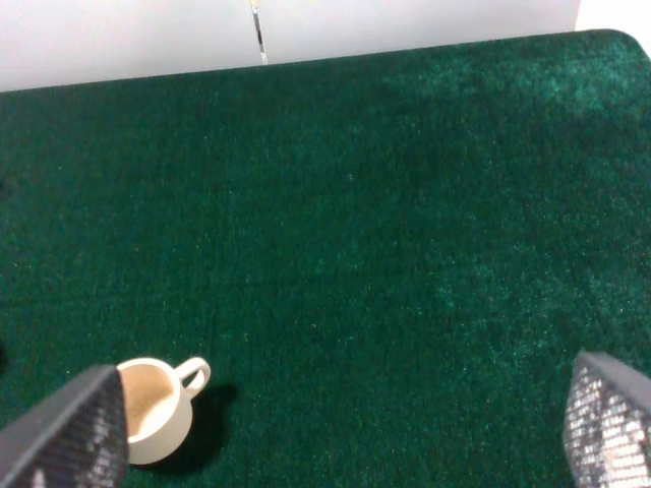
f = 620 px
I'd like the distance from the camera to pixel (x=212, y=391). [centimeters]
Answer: 42.0 cm
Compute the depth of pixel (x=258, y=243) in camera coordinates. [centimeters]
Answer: 50.1 cm
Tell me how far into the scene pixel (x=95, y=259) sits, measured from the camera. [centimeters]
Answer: 50.2 cm
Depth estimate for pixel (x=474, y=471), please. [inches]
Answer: 14.7 in
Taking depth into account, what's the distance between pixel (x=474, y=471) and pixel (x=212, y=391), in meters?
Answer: 0.176 m
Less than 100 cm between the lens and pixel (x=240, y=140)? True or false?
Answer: True
